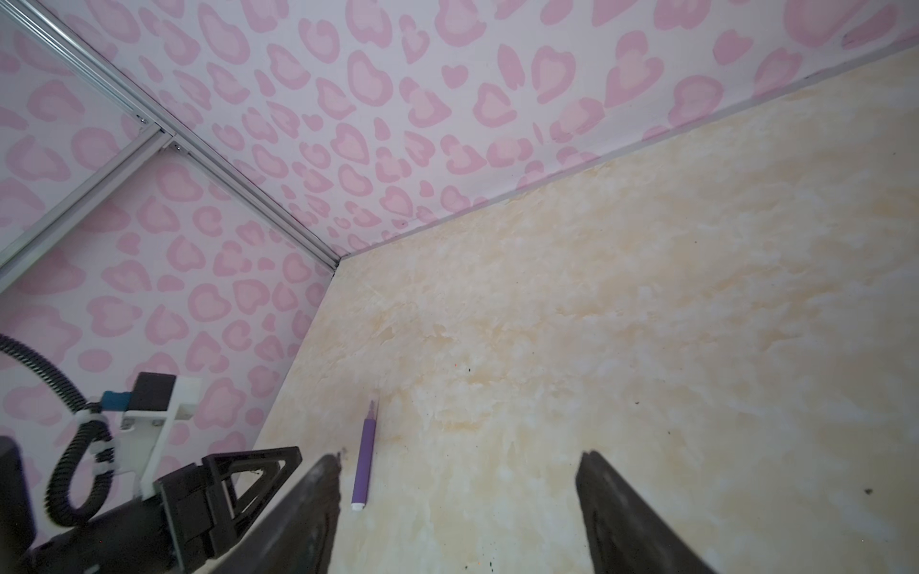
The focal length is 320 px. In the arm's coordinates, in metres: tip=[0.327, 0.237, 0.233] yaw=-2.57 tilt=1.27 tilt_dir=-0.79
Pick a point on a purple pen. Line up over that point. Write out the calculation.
Purple pen: pixel (362, 477)
Where the gripper would land: (631, 547)
Gap right in the picture ≈ -0.279 m
Gap up in the picture ≈ 0.081 m
Picture right, in the arm's axes = (cos(yaw), sin(yaw)) = (cos(-2.57), sin(-2.57)) = (-0.841, -0.541)
Picture up, in the arm's axes = (-sin(yaw), cos(yaw)) = (0.541, -0.841)
Move = gap right · picture right + gap up · picture up = -0.279 · (-0.841, -0.541) + 0.081 · (0.541, -0.841) = (0.278, 0.083) m
Target = tip + move = (0.327, 0.237) + (0.278, 0.083) = (0.605, 0.320) m
Length of the move = √(0.278² + 0.083²) = 0.290 m
Lined up before moving (within 0.02 m)? 0.290 ≥ 0.02, so no
